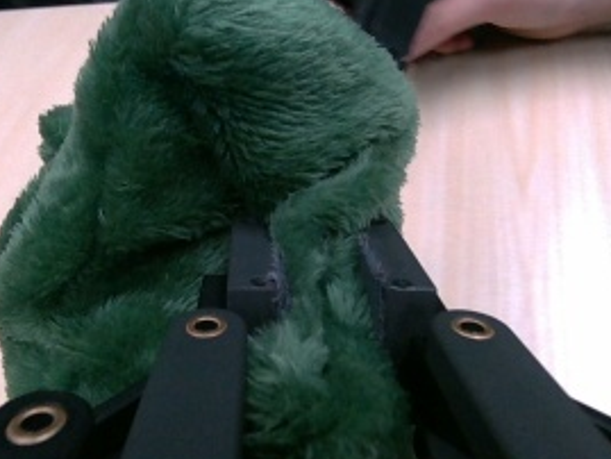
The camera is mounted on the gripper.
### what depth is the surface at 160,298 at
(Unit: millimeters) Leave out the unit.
99

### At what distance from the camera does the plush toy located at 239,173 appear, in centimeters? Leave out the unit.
9.5

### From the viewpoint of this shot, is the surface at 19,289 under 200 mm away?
yes

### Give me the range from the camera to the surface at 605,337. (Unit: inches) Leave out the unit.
8.7

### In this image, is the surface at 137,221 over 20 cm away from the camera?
no

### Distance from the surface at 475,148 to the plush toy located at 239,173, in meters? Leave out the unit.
0.227

